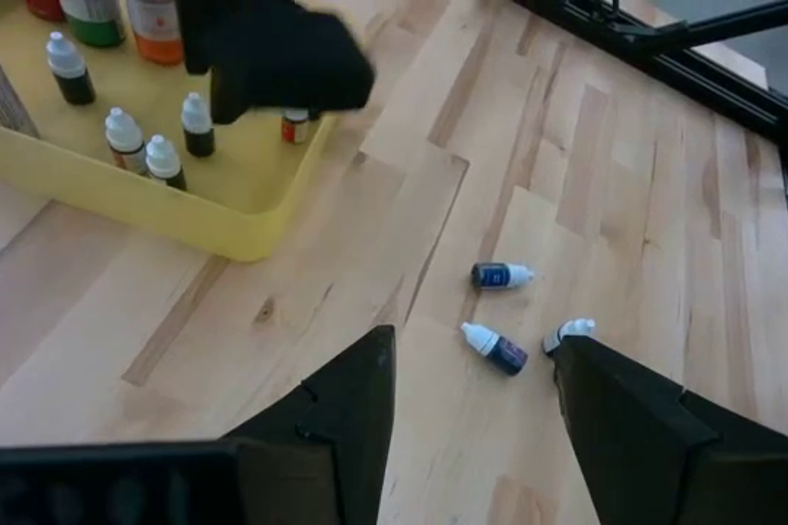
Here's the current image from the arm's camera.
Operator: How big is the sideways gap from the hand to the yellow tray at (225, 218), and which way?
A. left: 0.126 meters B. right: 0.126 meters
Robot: A
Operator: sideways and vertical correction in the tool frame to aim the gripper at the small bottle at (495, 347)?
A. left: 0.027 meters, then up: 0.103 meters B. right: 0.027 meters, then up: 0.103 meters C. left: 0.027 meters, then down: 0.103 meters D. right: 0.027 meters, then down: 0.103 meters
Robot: D
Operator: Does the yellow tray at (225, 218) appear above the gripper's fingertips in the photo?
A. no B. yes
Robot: B
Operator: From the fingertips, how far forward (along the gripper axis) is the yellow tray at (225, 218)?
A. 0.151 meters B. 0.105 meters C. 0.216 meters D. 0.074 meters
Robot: A
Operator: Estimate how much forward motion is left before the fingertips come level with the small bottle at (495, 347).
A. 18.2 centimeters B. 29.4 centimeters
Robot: A
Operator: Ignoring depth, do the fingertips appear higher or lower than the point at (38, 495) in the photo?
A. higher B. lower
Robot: A
